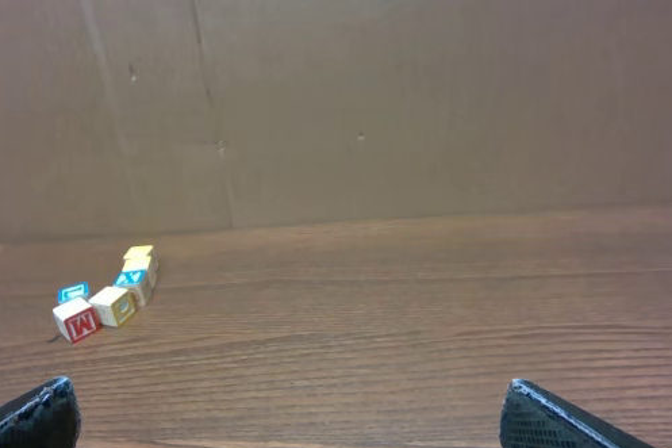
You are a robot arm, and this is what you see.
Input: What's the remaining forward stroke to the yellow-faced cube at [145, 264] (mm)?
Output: 382 millimeters
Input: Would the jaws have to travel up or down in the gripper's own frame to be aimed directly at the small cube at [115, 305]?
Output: down
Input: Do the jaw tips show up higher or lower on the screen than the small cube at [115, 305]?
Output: lower
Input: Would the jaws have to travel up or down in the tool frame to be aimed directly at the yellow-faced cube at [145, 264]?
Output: down
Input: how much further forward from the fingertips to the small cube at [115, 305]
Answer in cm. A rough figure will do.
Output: 31 centimeters
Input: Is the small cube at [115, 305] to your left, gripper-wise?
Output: yep
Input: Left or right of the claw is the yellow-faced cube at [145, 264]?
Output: left
